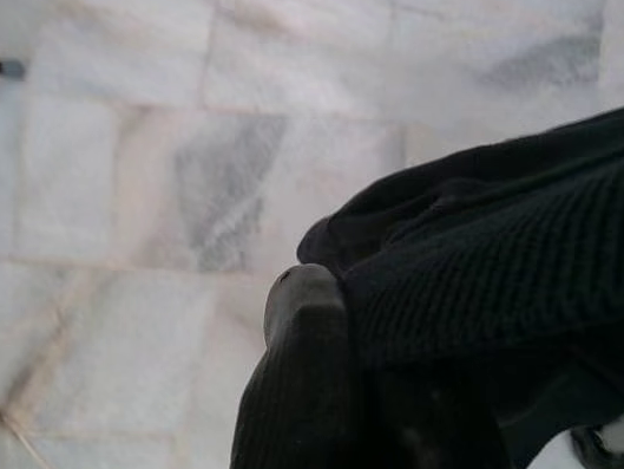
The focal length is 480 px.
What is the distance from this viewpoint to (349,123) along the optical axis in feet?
2.310

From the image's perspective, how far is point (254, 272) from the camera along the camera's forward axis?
673 mm

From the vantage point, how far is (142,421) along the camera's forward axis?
2.131 feet

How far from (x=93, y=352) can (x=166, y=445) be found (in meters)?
0.164

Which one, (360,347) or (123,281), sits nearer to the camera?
(360,347)

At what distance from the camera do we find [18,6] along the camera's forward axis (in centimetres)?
79.3

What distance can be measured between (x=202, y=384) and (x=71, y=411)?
18.5 centimetres

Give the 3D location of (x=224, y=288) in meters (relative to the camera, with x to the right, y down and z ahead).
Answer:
(-0.122, 0.077, 0.671)

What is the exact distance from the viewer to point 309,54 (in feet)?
2.377

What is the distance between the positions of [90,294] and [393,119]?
50.1 centimetres

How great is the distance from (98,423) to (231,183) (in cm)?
38.1

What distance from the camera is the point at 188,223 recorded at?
0.683 meters

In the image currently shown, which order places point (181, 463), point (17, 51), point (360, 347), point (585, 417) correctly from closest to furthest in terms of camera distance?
point (360, 347) < point (585, 417) < point (181, 463) < point (17, 51)

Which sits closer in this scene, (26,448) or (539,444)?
(539,444)

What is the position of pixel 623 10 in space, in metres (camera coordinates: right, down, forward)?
(0.477, -0.343, 0.740)

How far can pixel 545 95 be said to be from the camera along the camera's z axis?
0.713m

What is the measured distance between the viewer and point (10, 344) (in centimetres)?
66.5

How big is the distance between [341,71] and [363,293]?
696mm

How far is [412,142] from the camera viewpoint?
2.292 ft

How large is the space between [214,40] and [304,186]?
0.266 meters

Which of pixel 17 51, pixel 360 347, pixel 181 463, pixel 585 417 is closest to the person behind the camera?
pixel 360 347

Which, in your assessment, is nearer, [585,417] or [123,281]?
[585,417]

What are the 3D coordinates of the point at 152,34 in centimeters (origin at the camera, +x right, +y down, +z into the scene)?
(-24.3, -30.5, 74.2)
